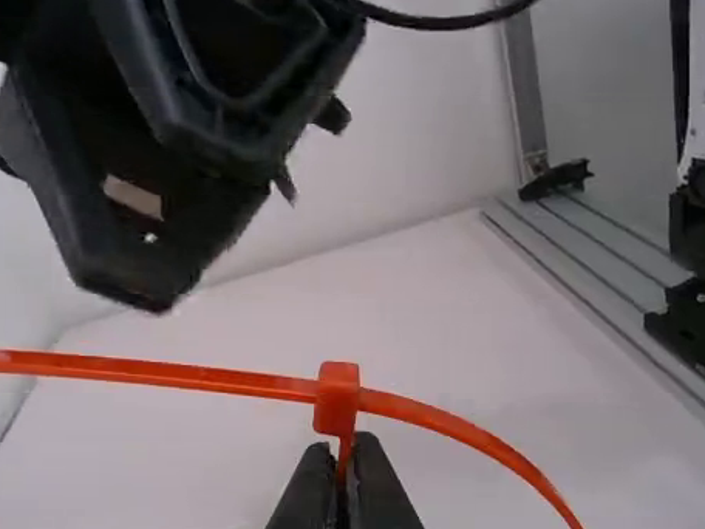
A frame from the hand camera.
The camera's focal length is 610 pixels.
What's the straight distance from pixel x=571, y=472 over to pixel x=693, y=88? Give it in cm. No need to be exact. Say it as you would aloud. twenty-eight centimetres
how far is it pixel x=602, y=474 to pixel x=155, y=116
Give it in cm. No need to be exact. Say it as you would aloud. forty-six centimetres
What distance is there between pixel x=631, y=413 and pixel x=61, y=322? Give it in cm. No need to be exact. Say it as you would aloud. eighty-one centimetres
